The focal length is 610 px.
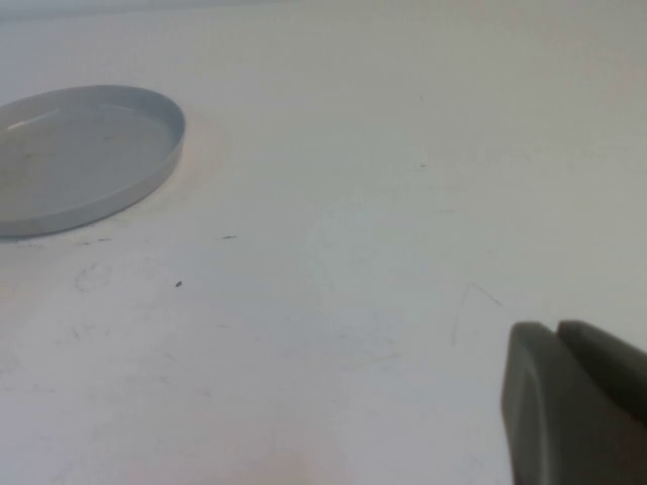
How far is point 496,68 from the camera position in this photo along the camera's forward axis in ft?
1.817

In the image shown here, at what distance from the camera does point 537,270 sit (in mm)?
345

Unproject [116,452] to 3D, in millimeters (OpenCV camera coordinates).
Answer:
(-90, 86, 271)

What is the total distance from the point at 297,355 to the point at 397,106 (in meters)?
0.275

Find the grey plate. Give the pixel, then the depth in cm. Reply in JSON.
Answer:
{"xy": [81, 153], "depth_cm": 47.3}

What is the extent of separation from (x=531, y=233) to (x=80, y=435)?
269mm

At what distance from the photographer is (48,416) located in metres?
0.287

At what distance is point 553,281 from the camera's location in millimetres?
337

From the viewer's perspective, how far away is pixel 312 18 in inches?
26.79

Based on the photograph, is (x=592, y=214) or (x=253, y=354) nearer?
(x=253, y=354)

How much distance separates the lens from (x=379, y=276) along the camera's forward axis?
1.143ft

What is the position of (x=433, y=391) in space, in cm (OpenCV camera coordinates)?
(5.2, 6.3, 28.5)

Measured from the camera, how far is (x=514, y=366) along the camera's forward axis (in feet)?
0.388

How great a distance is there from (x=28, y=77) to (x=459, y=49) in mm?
417

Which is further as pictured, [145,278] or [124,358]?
[145,278]

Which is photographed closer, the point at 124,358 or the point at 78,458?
the point at 78,458

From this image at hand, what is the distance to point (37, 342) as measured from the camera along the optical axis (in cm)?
32.5

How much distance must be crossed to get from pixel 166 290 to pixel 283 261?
0.227ft
